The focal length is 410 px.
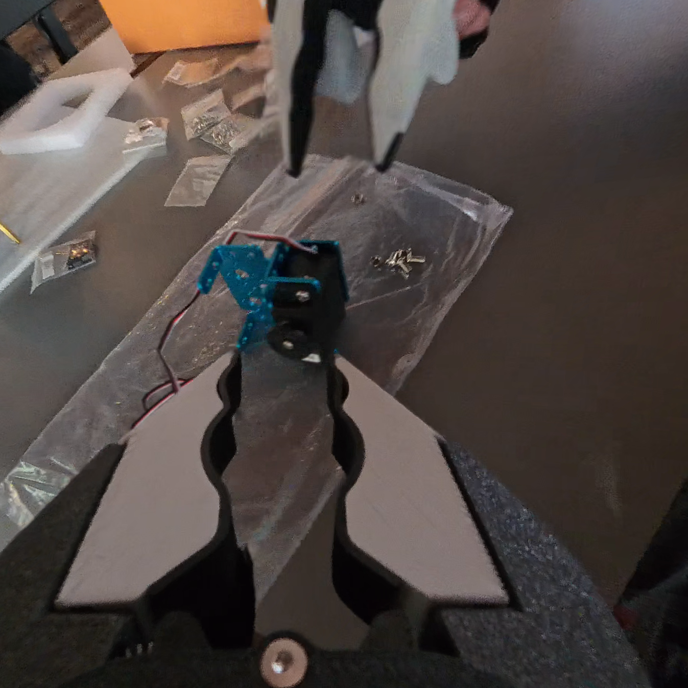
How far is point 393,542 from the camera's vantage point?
0.069 m

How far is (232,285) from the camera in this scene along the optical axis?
21.8cm

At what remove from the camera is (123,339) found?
0.257m

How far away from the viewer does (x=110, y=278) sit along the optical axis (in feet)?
0.973

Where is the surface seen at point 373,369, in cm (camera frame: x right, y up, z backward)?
(1.4, -1.6, -21.4)

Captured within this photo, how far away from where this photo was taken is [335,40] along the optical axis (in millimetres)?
221

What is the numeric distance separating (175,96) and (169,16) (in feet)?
0.334

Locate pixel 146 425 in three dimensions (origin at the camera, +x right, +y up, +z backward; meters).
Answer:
(-0.047, -0.020, -0.091)

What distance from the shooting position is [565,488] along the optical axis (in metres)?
0.169

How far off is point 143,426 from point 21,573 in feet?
0.129

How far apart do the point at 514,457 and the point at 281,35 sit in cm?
21.3

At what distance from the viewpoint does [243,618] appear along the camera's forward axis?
0.510 ft

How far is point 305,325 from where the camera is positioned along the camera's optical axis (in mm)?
184

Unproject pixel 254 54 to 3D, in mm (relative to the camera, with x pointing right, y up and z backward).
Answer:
(-91, 271, -428)

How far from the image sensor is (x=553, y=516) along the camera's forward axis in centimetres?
16.4
